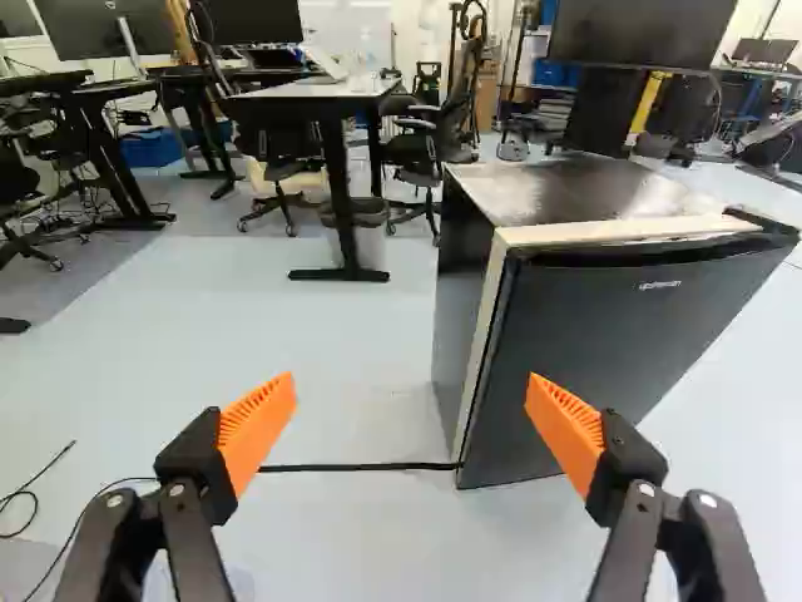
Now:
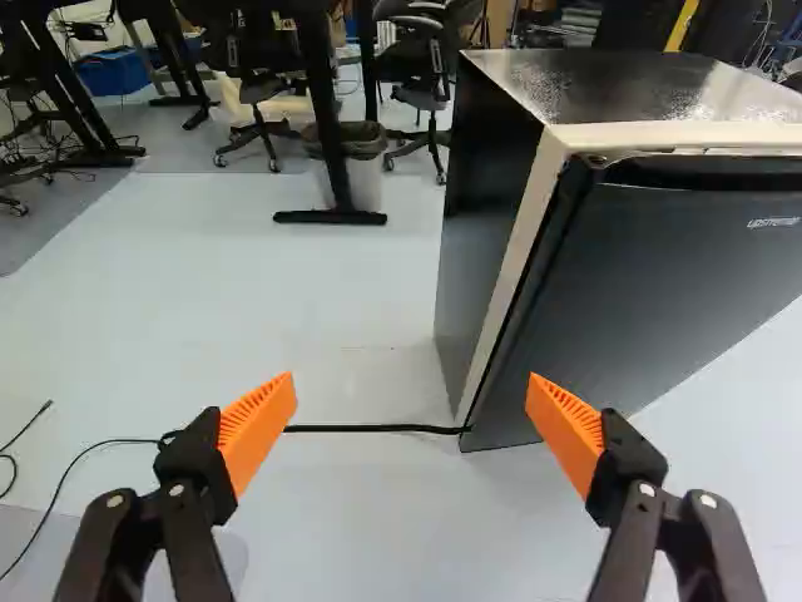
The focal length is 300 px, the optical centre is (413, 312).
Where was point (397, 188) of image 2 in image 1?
[398, 249]
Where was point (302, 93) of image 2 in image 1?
[317, 170]
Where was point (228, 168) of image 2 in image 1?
[250, 233]
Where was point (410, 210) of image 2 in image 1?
[409, 268]
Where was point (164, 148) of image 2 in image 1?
[192, 214]
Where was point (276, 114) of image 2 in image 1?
[294, 189]
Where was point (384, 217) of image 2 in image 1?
[386, 275]
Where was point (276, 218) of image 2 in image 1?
[290, 276]
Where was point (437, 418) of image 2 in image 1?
[434, 455]
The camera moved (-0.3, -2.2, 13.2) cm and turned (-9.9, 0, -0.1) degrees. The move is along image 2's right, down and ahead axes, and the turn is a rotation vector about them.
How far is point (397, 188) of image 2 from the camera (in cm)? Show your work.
In image 1: (398, 249)
Lens distortion: small
With the camera's turn undone = (398, 249) rotated by (9.9, 0, 0.1) degrees = (397, 192)
Disparity in y = 192 - 188 = 4 px, too small to triangulate
Depth ≈ 176.3 cm
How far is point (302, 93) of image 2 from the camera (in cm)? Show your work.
In image 1: (317, 170)
Lens distortion: small
With the camera's turn undone = (317, 170) rotated by (9.9, 0, 0.1) degrees = (307, 100)
Disparity in y = 100 - 93 = 7 px, too small to triangulate
Depth ≈ 234.2 cm
